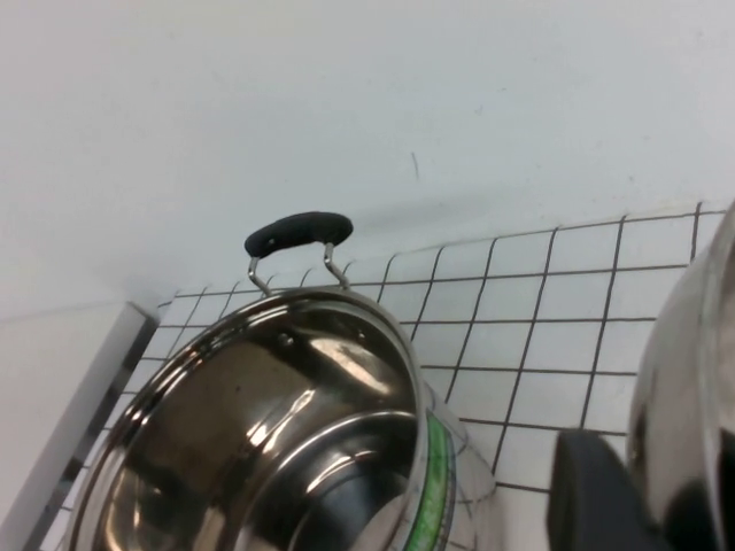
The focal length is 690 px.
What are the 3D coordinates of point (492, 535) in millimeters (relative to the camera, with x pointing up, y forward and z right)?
(-131, 375, 68)

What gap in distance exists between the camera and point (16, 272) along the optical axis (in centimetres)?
80.6

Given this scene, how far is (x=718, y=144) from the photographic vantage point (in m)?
0.417

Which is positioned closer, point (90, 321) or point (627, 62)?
point (627, 62)

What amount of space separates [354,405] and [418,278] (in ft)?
0.459

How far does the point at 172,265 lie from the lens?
70.0cm

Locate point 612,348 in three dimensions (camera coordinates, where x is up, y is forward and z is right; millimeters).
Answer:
(-35, 429, 152)

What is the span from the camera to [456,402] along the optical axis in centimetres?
46.8

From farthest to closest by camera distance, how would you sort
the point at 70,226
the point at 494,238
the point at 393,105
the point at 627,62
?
the point at 70,226 → the point at 494,238 → the point at 393,105 → the point at 627,62

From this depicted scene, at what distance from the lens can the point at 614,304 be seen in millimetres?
447

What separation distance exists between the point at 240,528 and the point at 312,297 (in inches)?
6.28

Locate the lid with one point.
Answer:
(689, 390)

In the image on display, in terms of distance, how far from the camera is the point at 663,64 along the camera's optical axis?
38.3cm

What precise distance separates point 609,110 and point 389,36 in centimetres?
13.8

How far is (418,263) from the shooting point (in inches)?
22.25

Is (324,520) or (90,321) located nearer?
(324,520)

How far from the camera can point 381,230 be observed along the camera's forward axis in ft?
1.866

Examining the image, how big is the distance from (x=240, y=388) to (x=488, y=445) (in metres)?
0.161
